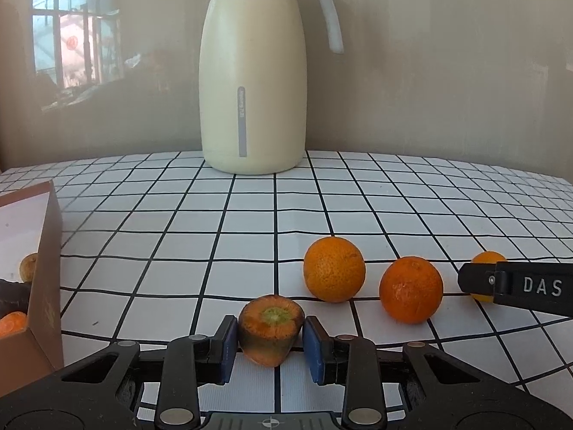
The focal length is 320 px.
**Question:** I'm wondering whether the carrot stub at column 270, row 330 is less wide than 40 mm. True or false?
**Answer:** true

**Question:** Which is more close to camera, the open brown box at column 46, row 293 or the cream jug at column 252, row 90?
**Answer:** open brown box

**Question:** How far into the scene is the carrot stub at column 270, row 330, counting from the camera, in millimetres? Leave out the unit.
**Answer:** 134

